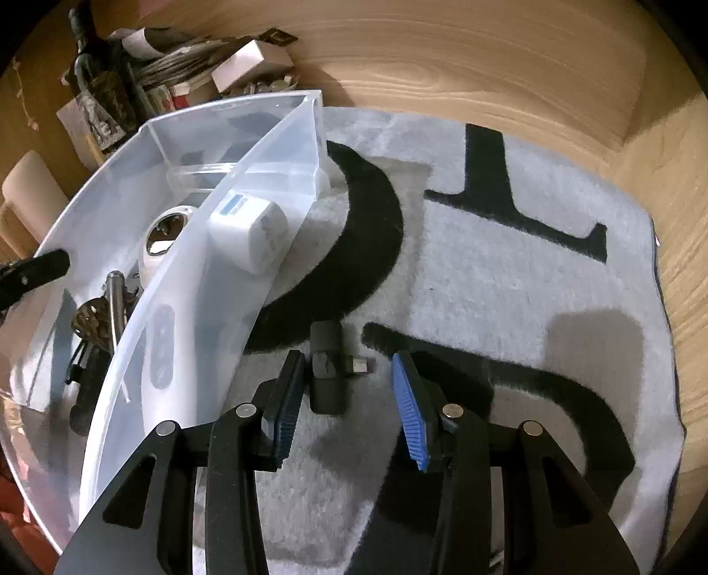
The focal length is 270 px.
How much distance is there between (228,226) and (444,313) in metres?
0.119

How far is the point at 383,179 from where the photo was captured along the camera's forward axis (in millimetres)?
191

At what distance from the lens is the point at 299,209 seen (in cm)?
16.5

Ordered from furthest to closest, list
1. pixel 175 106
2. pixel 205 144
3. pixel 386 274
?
pixel 175 106, pixel 205 144, pixel 386 274

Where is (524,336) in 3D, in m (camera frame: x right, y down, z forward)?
(0.096, 0.024, 0.123)

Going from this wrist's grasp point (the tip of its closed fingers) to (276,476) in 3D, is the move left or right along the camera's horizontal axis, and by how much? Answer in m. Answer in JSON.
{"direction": "left", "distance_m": 0.032}

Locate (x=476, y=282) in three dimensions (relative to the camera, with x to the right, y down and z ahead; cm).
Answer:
(7.4, -0.6, 14.2)

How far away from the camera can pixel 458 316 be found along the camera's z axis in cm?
13.3

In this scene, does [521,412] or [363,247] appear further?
[363,247]

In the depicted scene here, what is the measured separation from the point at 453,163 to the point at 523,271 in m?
0.114

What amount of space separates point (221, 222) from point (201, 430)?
9.8 centimetres

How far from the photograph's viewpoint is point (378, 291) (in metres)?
0.144

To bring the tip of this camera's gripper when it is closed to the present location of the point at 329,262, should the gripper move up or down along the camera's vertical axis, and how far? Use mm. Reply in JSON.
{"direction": "up", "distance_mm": 54}

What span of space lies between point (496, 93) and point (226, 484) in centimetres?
37.6

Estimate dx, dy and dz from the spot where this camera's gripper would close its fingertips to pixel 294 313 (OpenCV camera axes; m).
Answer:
(-0.028, -0.026, 0.011)

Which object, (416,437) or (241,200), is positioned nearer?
(416,437)

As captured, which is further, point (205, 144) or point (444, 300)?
point (205, 144)

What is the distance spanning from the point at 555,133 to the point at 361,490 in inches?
15.35

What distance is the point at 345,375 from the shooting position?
12.1 centimetres

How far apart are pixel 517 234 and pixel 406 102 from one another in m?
0.223

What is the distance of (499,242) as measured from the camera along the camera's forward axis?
0.156m

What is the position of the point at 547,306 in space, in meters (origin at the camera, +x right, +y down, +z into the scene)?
(0.119, 0.008, 0.130)

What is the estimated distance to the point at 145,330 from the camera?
0.063 meters

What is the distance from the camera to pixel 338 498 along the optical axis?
91 millimetres

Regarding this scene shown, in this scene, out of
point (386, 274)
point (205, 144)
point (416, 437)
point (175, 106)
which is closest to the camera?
point (416, 437)

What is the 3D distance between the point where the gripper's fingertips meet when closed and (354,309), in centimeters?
3.0

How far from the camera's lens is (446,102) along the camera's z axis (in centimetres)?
24.9
